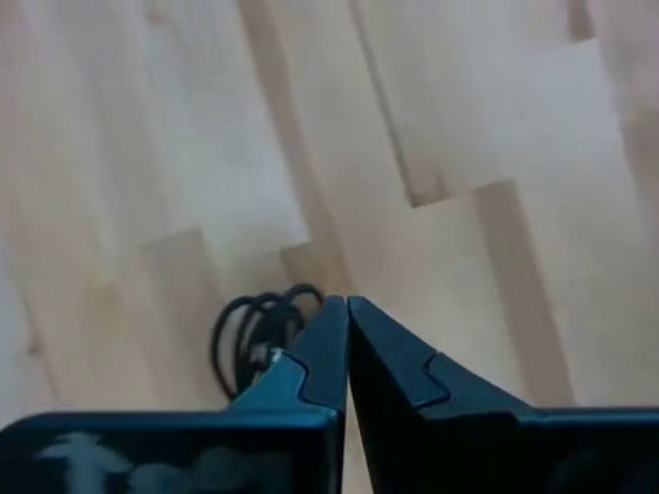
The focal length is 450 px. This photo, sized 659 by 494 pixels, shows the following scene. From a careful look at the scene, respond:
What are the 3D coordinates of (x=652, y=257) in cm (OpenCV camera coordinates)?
(13.0, 0.4, 18.2)

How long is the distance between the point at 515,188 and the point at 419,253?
0.151ft

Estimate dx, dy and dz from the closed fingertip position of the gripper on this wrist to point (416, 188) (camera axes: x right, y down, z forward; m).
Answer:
(0.029, -0.042, 0.073)

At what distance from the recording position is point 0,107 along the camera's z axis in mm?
183

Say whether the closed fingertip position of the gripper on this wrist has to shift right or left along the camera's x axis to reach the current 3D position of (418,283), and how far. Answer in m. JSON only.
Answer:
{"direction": "right", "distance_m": 0.030}

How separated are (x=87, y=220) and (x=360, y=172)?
119 mm

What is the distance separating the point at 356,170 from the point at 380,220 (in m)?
0.02

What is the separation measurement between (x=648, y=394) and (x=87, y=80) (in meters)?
0.27

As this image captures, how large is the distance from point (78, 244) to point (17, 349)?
57 millimetres

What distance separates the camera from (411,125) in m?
0.18

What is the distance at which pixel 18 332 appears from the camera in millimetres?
193

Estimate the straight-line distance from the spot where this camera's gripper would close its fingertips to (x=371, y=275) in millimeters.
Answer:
78

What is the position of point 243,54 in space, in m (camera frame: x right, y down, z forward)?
(-0.035, -0.078, 0.179)

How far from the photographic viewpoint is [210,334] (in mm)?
190

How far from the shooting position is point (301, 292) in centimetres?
18.5

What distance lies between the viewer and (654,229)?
0.18 meters

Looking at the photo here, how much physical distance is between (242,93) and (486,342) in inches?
5.67

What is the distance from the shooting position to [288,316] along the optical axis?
179 mm

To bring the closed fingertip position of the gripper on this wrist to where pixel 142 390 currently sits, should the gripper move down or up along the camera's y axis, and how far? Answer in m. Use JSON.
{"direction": "down", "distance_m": 0.045}

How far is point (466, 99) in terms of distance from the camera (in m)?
0.18

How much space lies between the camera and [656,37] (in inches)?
6.84

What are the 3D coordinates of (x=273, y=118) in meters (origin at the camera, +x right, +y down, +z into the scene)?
(-0.023, -0.053, 0.181)
